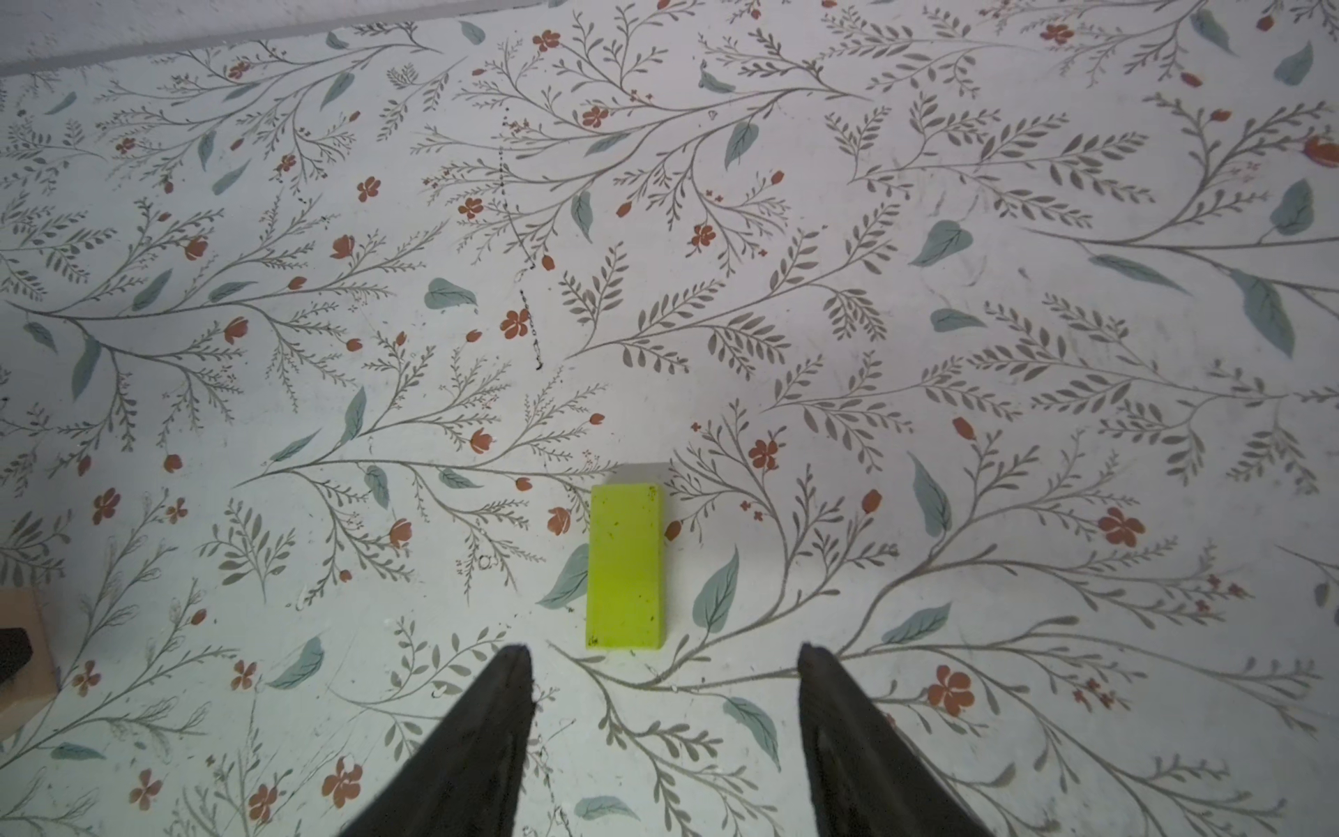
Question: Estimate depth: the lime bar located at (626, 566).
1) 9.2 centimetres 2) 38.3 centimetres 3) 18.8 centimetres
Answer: 3) 18.8 centimetres

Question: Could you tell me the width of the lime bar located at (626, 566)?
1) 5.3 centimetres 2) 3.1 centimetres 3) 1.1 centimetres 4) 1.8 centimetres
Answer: 2) 3.1 centimetres

